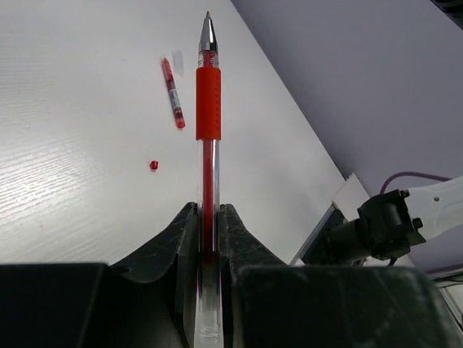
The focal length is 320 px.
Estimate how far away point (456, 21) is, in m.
0.180
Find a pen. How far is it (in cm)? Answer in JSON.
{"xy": [166, 68], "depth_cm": 45.5}
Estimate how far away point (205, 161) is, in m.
0.127
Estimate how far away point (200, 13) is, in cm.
61.3
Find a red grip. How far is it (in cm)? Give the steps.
Pixel: (208, 75)
Edge pixels: (208, 67), (208, 139)
Apparent span = 139 - 67 = 72 px
Real span ≈ 2.9 cm
Depth = focal length * real span / apparent span = 320 * 2.9 / 72 = 12.9 cm
